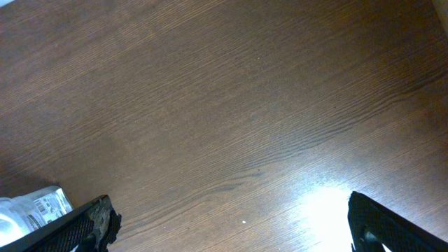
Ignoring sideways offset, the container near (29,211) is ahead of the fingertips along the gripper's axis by 0.147 m.
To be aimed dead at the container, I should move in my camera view down.
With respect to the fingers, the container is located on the left.
